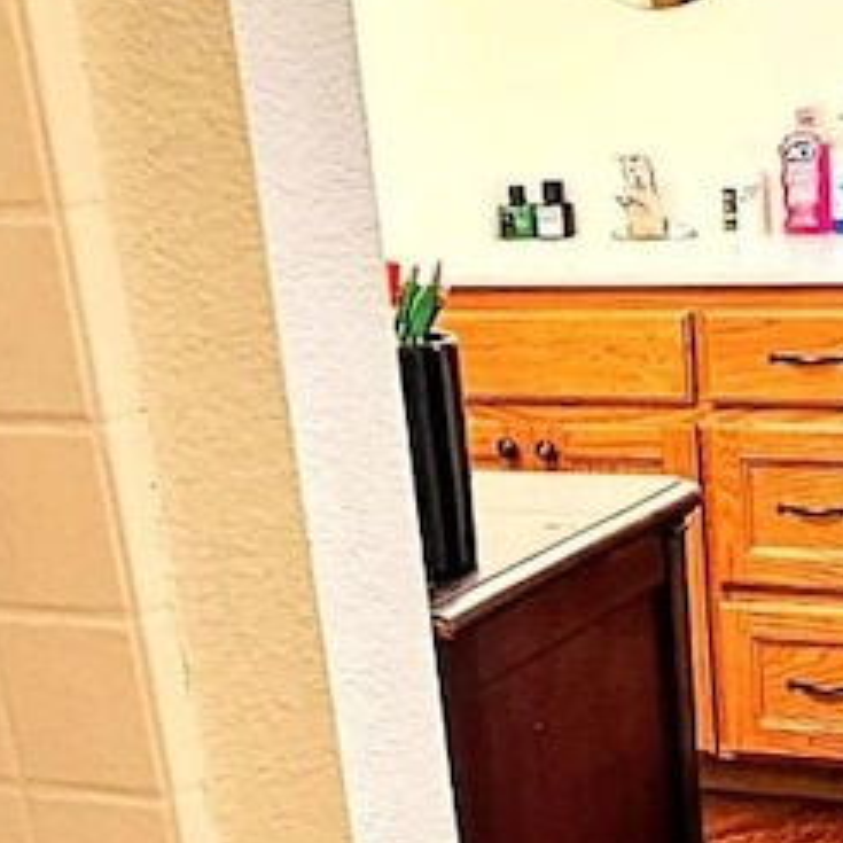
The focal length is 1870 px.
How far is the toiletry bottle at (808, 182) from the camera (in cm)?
295.1
